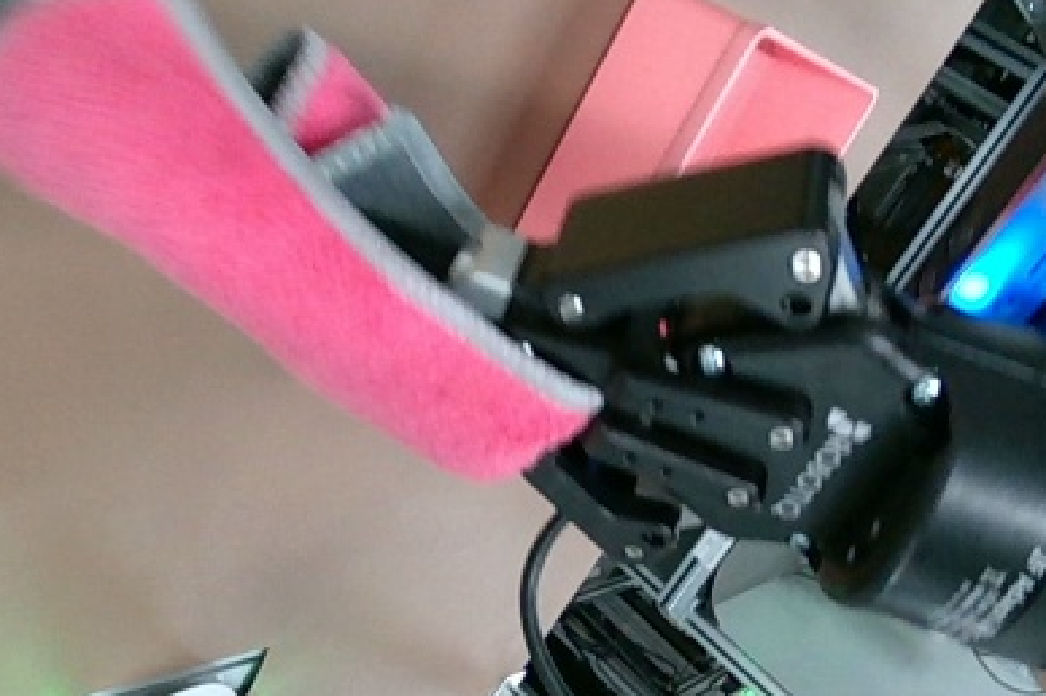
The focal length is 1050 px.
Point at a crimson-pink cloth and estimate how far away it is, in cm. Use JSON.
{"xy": [106, 98], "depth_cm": 20.8}
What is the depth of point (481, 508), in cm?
107.4
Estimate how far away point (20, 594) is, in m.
0.648
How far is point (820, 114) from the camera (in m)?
0.852
